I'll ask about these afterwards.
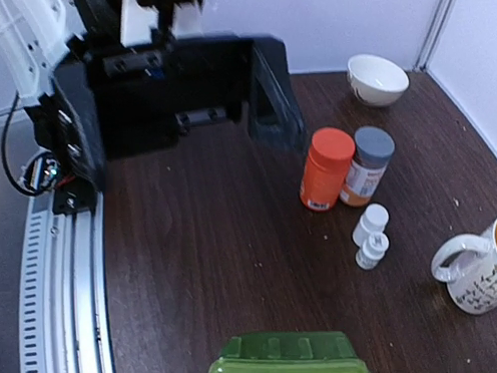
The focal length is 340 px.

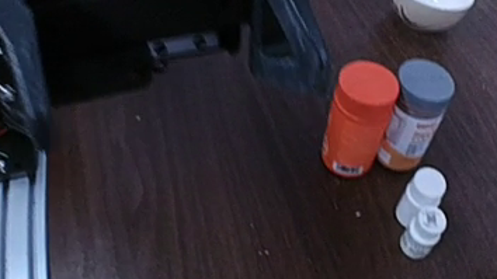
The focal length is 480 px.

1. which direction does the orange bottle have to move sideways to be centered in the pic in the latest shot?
left
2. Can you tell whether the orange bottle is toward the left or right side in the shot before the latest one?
right
